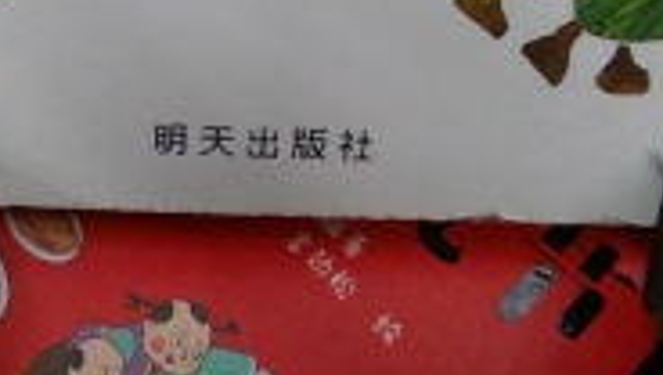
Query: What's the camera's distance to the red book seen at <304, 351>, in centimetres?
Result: approximately 9.6 cm
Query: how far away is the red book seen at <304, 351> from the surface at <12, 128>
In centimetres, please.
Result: approximately 4.3 cm
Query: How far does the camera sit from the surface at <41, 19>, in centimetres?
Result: approximately 7.5 cm
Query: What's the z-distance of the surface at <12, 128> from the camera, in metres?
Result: approximately 0.078 m
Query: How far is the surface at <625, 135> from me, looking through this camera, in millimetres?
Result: approximately 87 mm
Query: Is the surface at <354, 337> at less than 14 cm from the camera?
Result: yes
